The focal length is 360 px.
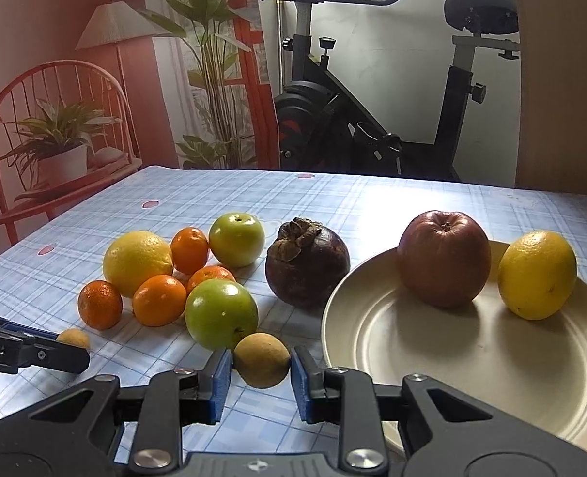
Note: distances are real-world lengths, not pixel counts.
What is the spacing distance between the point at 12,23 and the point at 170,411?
1.016 m

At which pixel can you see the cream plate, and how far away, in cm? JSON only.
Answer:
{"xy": [479, 382], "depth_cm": 17.1}

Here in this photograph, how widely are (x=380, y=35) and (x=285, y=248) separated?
1.281m

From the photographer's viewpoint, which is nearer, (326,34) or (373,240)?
(373,240)

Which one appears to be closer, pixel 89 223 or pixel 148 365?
pixel 148 365

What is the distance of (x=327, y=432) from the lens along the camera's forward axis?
162 mm

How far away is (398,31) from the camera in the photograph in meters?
1.132

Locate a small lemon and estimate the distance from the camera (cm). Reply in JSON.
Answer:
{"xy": [537, 274], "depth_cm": 18.4}

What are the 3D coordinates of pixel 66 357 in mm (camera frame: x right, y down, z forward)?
(-135, 70, 178)

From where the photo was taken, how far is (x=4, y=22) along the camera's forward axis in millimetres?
559

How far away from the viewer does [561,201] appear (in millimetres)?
381

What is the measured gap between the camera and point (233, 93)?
3.568 feet

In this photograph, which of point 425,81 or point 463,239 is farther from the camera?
point 425,81

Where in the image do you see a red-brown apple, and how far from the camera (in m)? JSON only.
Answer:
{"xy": [445, 259], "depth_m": 0.207}

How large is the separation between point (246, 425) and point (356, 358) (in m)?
0.072

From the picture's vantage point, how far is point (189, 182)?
55.0cm

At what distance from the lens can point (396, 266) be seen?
10.08 inches

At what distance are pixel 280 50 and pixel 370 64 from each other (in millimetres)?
371

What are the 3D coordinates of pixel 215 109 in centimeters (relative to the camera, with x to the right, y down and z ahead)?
(-23.4, -40.8, 106.8)

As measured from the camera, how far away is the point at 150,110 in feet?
3.062
